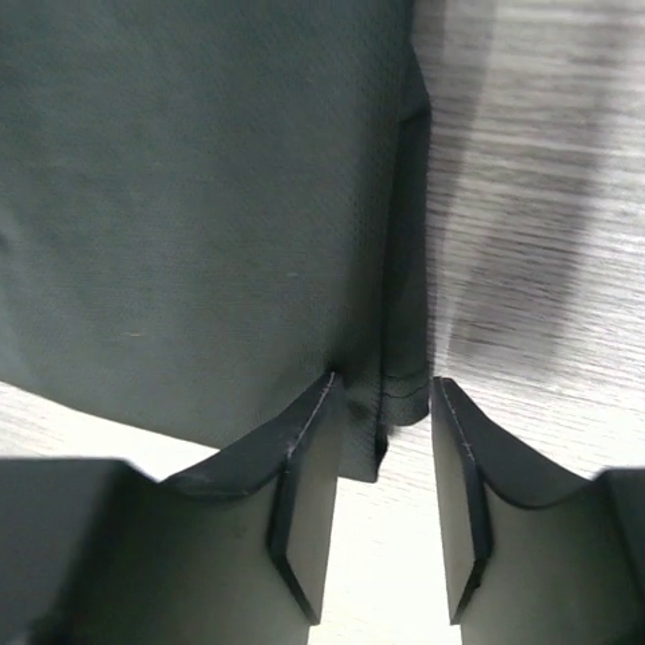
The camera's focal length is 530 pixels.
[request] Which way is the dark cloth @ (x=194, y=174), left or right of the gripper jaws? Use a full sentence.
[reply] To center on the dark cloth @ (x=194, y=174), the arm must translate left.
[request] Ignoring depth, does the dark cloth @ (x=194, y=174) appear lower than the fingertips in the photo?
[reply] No.
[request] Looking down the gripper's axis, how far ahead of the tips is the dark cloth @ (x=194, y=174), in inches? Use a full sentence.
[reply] The forward distance from the fingertips along the tool axis to the dark cloth @ (x=194, y=174) is 1.5 in.
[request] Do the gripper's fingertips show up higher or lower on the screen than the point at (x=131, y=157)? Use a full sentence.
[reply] The gripper's fingertips are lower in the 2D image.
